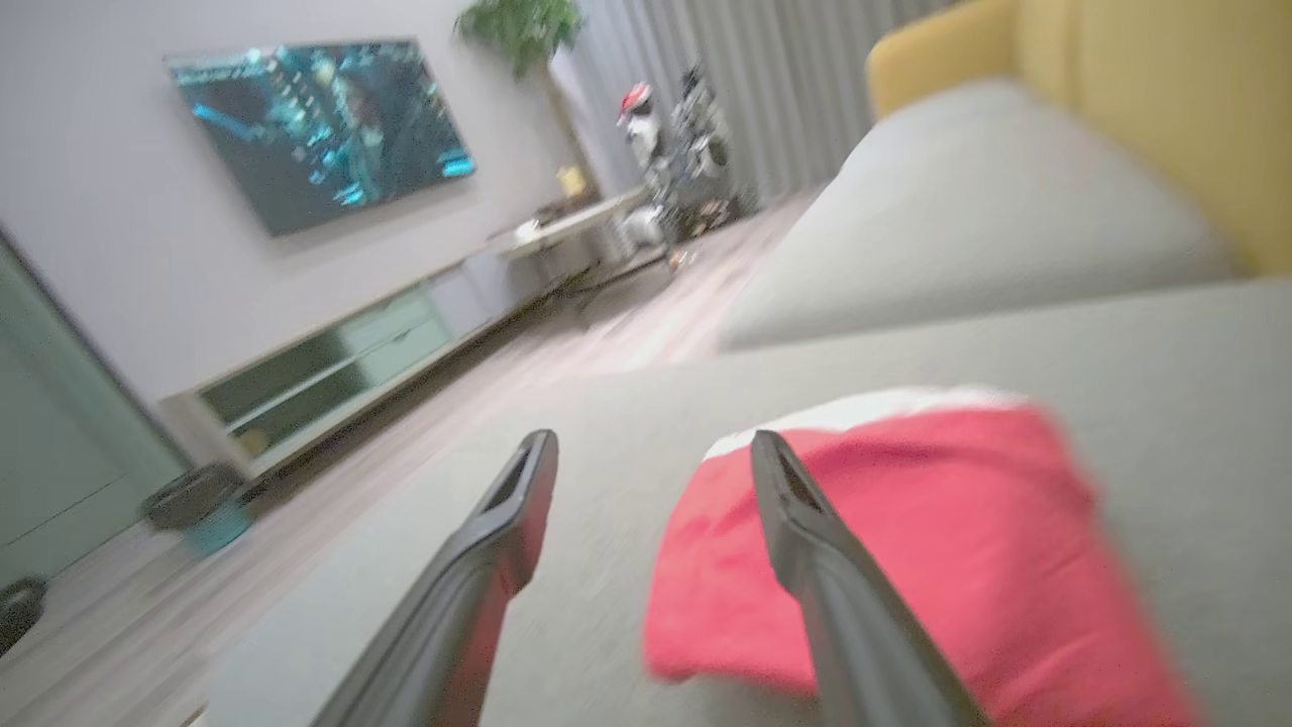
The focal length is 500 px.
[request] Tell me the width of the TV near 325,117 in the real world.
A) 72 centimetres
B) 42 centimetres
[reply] A
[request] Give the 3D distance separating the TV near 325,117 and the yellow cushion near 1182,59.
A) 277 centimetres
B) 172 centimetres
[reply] A
